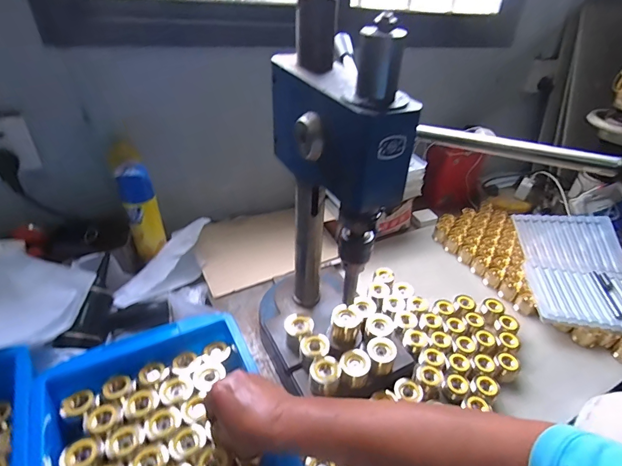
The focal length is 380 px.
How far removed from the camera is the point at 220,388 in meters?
0.397

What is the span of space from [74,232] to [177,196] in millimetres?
187

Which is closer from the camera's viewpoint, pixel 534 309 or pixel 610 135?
pixel 534 309

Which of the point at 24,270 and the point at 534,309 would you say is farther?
the point at 534,309

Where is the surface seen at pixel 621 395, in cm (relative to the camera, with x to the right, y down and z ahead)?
(45.4, 23.7, 50.5)

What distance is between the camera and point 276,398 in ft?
1.294

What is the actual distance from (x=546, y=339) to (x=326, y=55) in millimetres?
621

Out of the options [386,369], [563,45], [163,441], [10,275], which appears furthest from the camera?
[563,45]

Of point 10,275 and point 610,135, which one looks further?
point 610,135

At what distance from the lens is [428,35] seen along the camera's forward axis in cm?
99.2

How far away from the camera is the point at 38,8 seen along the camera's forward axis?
1.909 ft

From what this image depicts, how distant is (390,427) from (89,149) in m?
0.651

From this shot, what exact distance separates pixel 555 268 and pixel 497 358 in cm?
29.4

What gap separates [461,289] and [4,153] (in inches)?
34.13

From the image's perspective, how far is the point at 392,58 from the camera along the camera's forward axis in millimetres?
322

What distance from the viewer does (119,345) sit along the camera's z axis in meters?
0.532

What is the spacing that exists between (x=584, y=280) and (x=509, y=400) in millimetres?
333

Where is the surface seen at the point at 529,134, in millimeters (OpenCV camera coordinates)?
(643, -284, 1064)

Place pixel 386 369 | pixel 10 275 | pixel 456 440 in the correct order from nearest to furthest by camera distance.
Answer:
pixel 456 440 → pixel 386 369 → pixel 10 275

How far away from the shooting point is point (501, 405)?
0.581 m

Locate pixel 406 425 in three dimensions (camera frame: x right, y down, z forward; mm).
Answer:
(85, 169, 321)

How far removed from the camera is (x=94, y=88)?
657mm

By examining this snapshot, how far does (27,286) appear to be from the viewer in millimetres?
615
